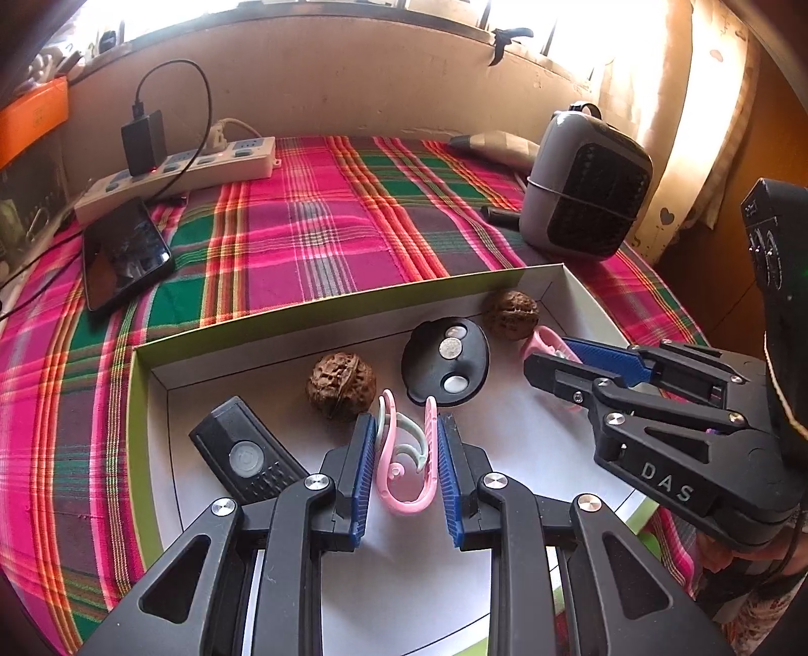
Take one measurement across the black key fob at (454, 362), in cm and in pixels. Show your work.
Physical span ≈ 4.1 cm
Endpoints: (401, 362), (489, 362)
Apparent span = 489 - 401 = 88 px
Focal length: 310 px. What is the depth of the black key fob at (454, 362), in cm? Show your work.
Depth = focal length × physical span / apparent span = 310 × 4.1 / 88 = 14.4 cm
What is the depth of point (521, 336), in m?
0.167
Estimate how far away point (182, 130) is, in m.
0.280
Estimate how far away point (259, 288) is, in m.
0.171
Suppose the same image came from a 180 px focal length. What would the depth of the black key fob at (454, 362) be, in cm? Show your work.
Depth = focal length × physical span / apparent span = 180 × 4.1 / 88 = 8.4 cm
